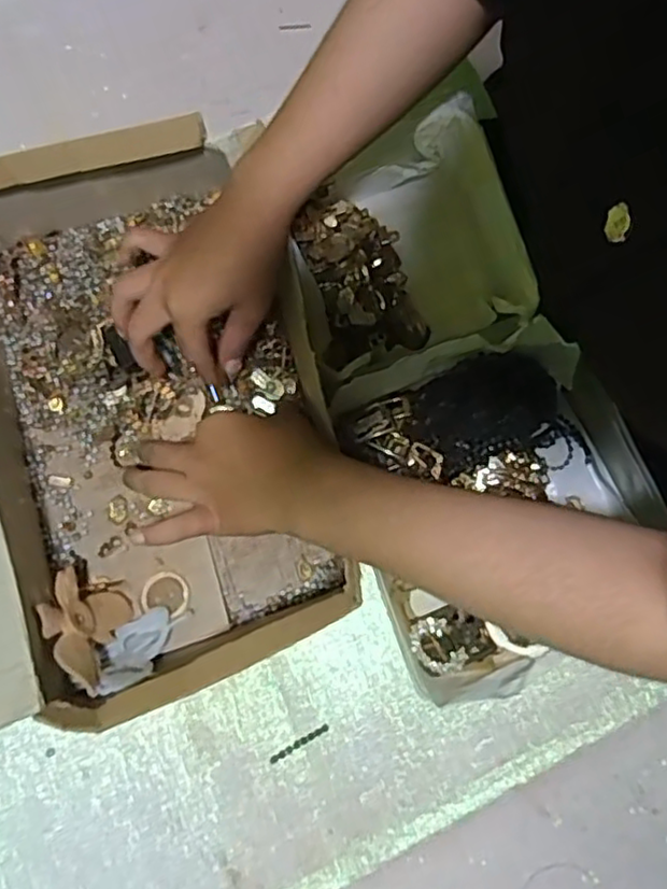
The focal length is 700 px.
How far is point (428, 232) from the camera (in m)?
0.469
